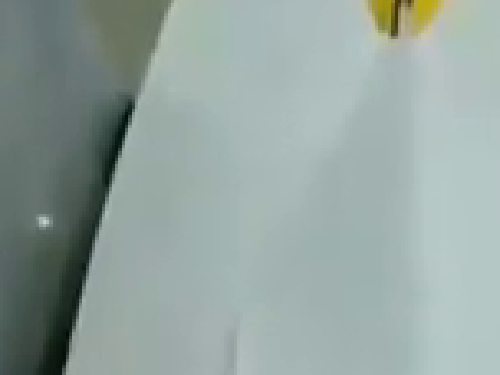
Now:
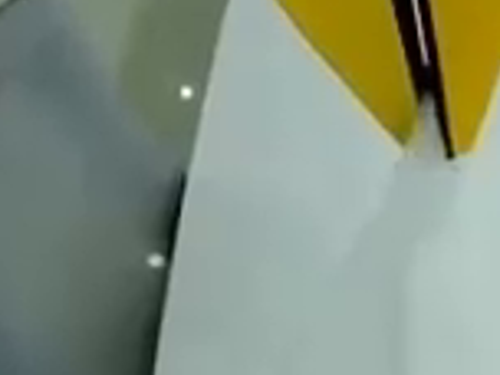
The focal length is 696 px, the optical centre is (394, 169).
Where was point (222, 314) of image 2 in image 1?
[154, 231]
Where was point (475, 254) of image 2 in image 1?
[384, 213]
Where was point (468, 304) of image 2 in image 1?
[374, 254]
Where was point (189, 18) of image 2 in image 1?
out of view
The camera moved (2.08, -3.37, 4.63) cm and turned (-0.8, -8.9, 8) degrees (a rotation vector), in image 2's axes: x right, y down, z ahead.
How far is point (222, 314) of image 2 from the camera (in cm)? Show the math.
Match in image 1: (154, 231)
Lens distortion: too large to triangulate
Depth by eye: about 37.9 cm
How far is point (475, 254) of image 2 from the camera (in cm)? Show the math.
Match in image 1: (384, 213)
Lens distortion: small
Without the rotation = (384, 213) rotated by (0.8, 8.9, -8) degrees = (498, 197)
Parallax in y = 197 - 254 = -57 px
Pixels from centre = 197 - 169 = 28 px
Depth = (focal length * move down - pixels from centre * move ahead) / parallax = (696 * (-3.37) - 28 * 4.63) / (-57) = (-2345.52 - 129.64) / (-57) = -2475.16 / (-57) = 43.4 cm
